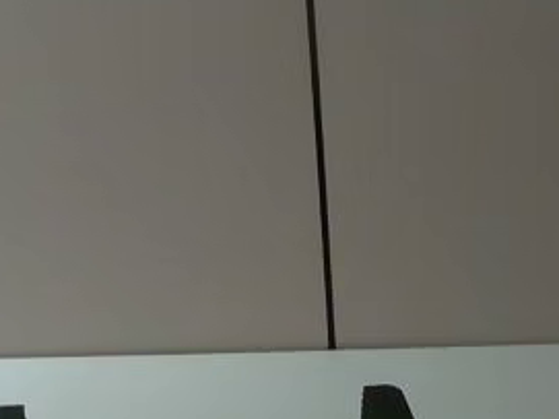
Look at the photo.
Find the depth of the point at <258, 273>. [centimeters] 51.1 centimetres.
the point at <388, 52> vs the point at <335, 323>, which is further away The point at <335, 323>.
How far apart are the point at <370, 182> and the point at <273, 228> in real space, point to point? [centimeters] 6.4 centimetres.
